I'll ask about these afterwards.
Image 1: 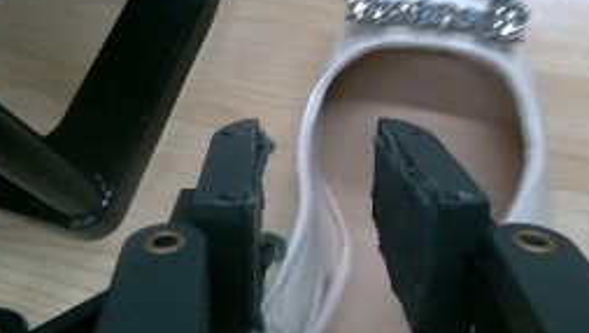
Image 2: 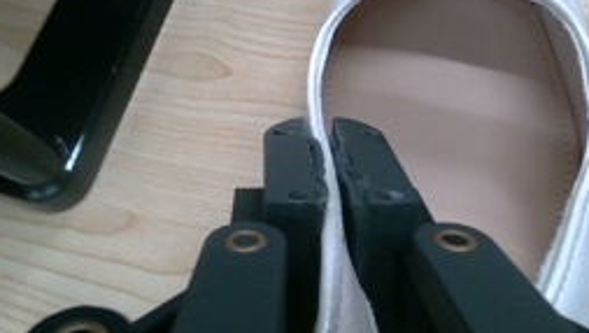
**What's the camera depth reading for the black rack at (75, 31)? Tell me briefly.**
Roughly 17.4 centimeters.

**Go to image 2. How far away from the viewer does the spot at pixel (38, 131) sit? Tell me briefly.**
Approximately 16.0 centimeters.

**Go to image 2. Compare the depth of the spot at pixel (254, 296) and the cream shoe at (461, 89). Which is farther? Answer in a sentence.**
That would be the cream shoe at (461, 89).

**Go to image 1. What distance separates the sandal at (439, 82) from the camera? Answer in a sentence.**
I'd estimate 17.6 centimeters.

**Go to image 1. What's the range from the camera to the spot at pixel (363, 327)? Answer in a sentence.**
I'd estimate 16.6 centimeters.

